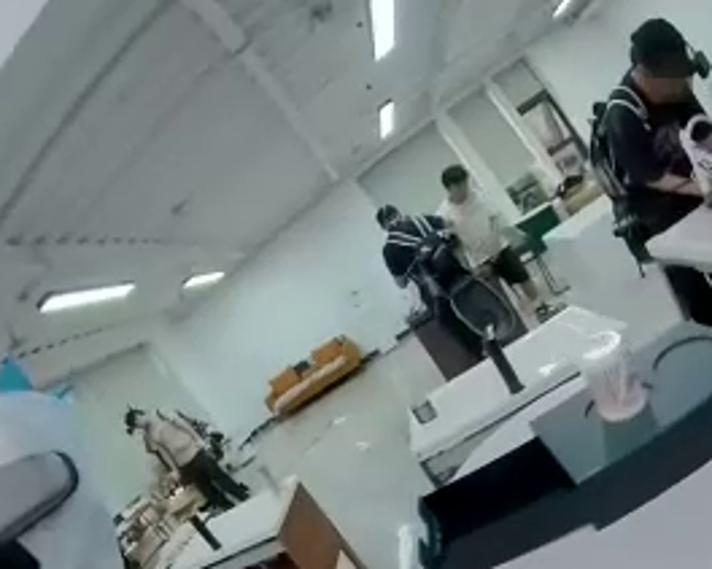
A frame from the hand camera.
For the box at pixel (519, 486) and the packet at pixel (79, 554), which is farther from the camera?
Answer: That's the box.
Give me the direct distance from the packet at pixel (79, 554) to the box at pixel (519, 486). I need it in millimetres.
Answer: 559 millimetres
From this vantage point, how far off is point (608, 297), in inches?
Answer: Roughly 144.5 inches from the viewpoint.
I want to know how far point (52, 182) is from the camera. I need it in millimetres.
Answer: 2254 millimetres or so.
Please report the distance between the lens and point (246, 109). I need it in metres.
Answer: 3.442 metres from the camera.
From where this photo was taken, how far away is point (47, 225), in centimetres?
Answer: Looks like 251.8 centimetres.
